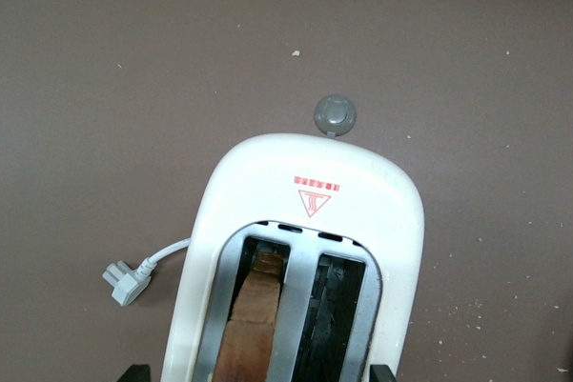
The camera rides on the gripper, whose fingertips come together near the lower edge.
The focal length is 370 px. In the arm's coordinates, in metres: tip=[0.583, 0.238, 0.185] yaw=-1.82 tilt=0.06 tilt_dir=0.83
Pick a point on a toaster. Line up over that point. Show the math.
Toaster: pixel (291, 314)
Where the gripper would land: (261, 372)
Gap right in the picture ≈ 0.013 m
Gap up in the picture ≈ 0.015 m
Picture right, in the arm's axes = (cos(yaw), sin(yaw)) = (cos(-1.82), sin(-1.82)) = (-0.247, -0.969)
Picture up, in the arm's axes = (-sin(yaw), cos(yaw)) = (0.969, -0.247)
Move = gap right × picture right + gap up × picture up = 0.013 × (-0.247, -0.969) + 0.015 × (0.969, -0.247) = (0.011, -0.016) m
New position = tip + move = (0.583, 0.238) + (0.011, -0.016) = (0.594, 0.222) m
Length of the move = √(0.011² + (-0.016)²) = 0.019 m
Lined up before the move (within 0.02 m)? 0.019 < 0.02, so yes
